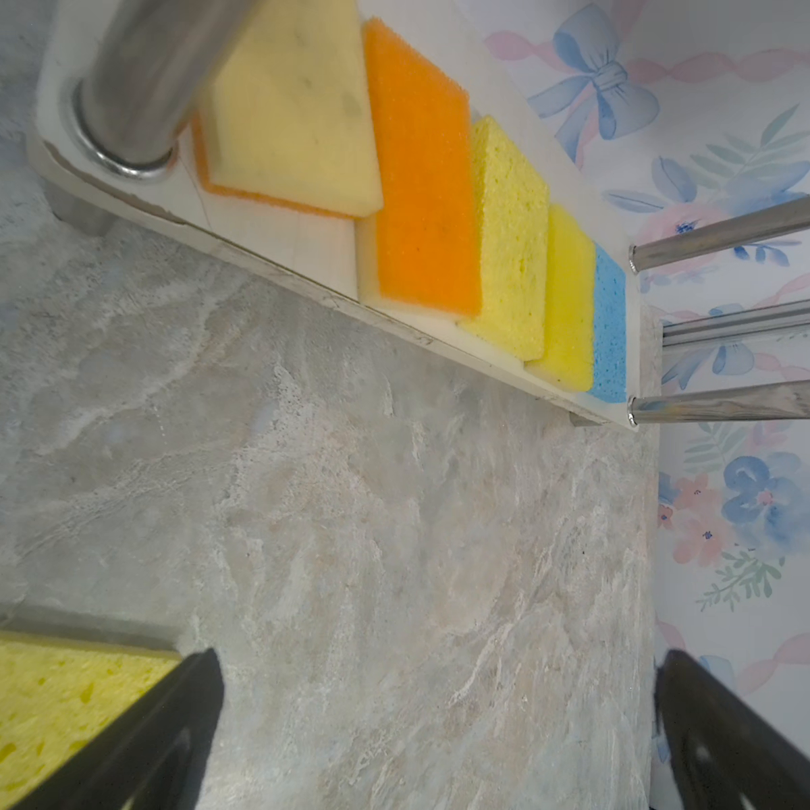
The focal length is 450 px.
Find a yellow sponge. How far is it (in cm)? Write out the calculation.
Position in the image: (509, 183)
Opposite edges: (501, 347), (509, 139)
Size in the image = sqrt((509 - 501)^2 + (347 - 139)^2) = 208 px
Real size ≈ 12.5 cm
Distance from the camera = focal length * real size / size in the image = 450 * 12.5 / 208 = 27.0 cm
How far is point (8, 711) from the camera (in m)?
0.153
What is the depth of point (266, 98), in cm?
15.7
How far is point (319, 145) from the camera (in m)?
0.172
